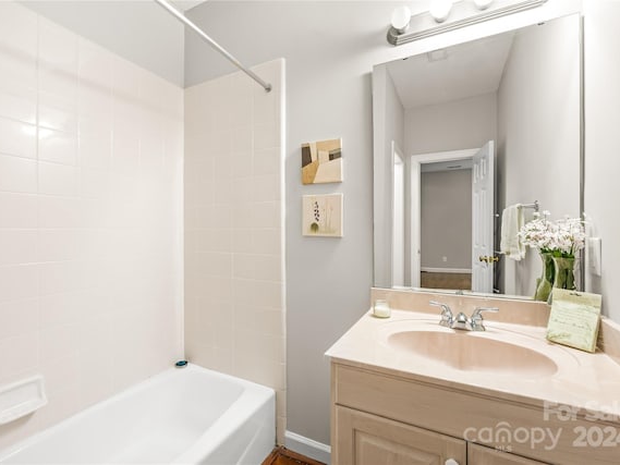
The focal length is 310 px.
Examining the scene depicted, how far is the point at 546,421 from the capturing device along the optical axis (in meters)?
0.68

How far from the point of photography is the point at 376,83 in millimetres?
1392

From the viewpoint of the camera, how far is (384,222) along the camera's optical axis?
1409 mm

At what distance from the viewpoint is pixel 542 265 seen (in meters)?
1.15

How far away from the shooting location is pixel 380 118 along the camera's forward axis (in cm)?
140

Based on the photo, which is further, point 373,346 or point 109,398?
point 109,398

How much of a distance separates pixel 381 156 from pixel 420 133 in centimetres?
18

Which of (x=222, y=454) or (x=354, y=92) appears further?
(x=354, y=92)

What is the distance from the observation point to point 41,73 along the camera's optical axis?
1.28 meters

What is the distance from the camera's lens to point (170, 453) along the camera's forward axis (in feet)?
4.97

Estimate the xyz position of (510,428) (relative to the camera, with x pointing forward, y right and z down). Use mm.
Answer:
(714, 462, 452)

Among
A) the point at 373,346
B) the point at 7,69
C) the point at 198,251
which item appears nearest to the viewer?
the point at 373,346

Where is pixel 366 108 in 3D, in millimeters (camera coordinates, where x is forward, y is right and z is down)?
(1445, 265, -582)

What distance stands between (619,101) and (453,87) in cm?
56

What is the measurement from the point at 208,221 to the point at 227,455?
1178mm

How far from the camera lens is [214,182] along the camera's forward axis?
6.00ft

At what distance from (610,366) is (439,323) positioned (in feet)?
1.54

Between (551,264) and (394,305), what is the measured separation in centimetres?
59

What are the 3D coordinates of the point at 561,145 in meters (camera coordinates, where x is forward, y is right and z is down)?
(1.09, 0.89, -0.31)

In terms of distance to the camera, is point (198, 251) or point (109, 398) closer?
point (109, 398)

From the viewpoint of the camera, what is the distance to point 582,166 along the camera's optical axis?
1.05 meters

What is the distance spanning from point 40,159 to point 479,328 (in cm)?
187

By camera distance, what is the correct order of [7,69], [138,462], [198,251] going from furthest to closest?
[198,251]
[138,462]
[7,69]
